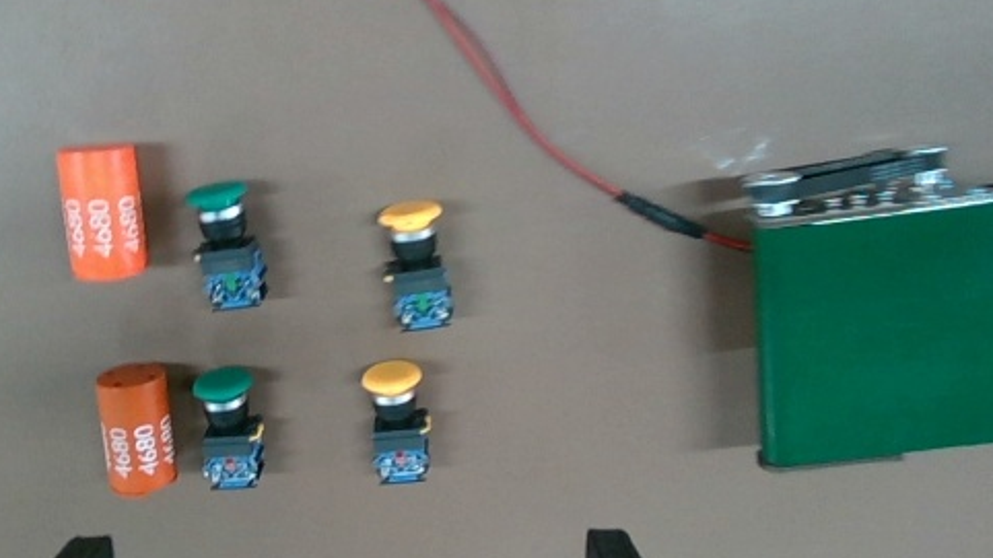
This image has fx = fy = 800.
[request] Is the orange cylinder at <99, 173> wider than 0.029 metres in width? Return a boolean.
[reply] true
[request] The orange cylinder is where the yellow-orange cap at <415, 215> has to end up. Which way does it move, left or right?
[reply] left
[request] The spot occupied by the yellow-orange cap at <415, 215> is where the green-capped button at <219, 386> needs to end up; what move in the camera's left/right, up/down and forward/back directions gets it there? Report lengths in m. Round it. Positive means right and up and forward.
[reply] (0.13, 0.11, -0.04)
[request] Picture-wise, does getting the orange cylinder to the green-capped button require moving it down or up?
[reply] down
